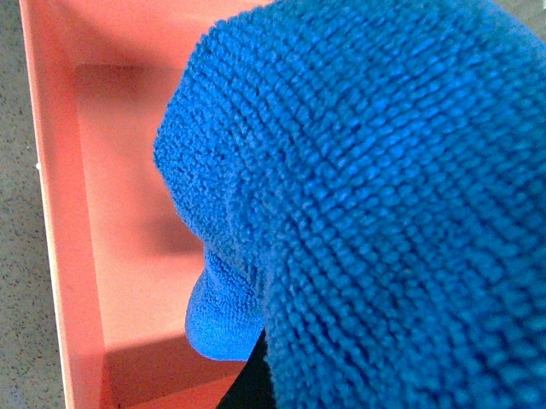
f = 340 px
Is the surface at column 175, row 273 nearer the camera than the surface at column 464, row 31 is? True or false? False
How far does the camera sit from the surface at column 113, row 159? Approximately 29.2 cm.
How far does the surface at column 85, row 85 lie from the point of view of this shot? Somewhere near 28.4 cm.
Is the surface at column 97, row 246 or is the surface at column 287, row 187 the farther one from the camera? The surface at column 97, row 246 is the farther one.
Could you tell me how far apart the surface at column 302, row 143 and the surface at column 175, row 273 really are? Around 26.8 cm.
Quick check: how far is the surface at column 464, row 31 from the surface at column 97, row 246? My estimate is 29.4 cm.
